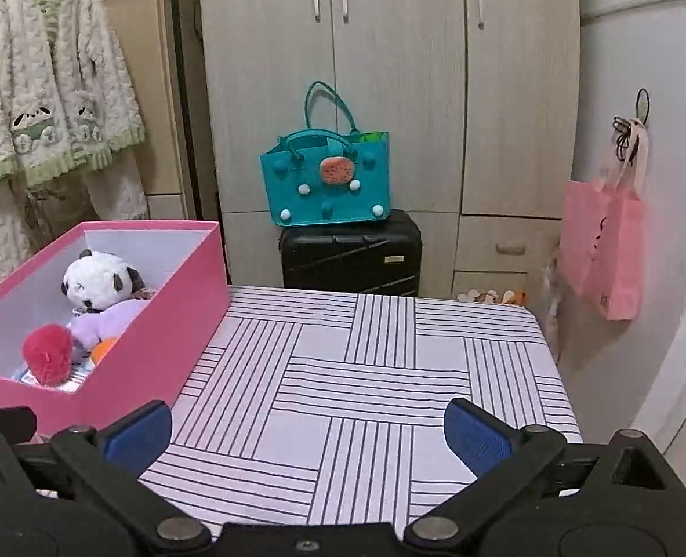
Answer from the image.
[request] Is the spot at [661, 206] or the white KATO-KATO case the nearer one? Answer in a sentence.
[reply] I can't spot any white KATO-KATO case.
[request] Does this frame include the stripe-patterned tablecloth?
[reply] Yes
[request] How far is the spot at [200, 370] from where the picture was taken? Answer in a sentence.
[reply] From the lens, the spot at [200, 370] is about 16.2 inches away.
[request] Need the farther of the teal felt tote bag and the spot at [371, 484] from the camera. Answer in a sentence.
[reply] Between the teal felt tote bag and the spot at [371, 484], the more distant from the lens is the teal felt tote bag.
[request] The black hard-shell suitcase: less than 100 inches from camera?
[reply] Yes
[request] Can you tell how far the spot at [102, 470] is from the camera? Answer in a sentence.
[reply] From where the picture was taken, the spot at [102, 470] is about 2.5 inches away.
